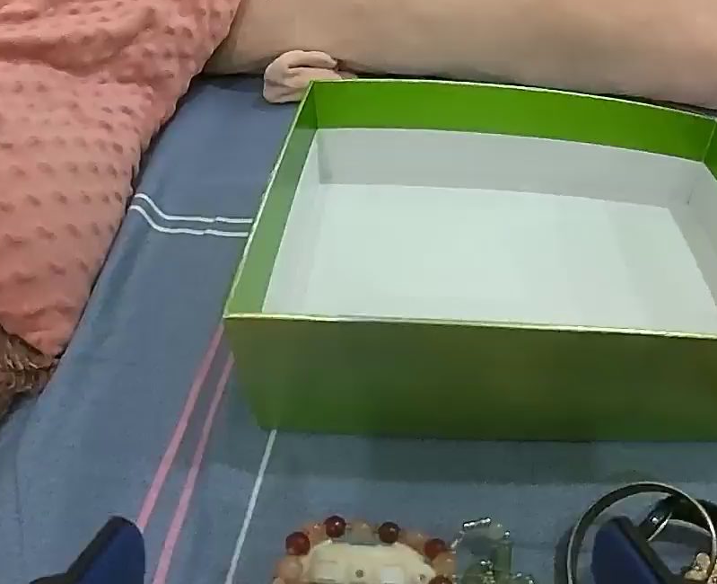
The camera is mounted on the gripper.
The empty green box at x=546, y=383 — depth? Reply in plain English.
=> The camera sees the empty green box at x=546, y=383 at a depth of 0.196 metres.
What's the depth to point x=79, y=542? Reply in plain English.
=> The estimated depth of point x=79, y=542 from the camera is 0.195 metres.
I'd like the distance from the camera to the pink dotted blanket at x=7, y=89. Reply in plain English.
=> The camera sees the pink dotted blanket at x=7, y=89 at a depth of 0.283 metres.
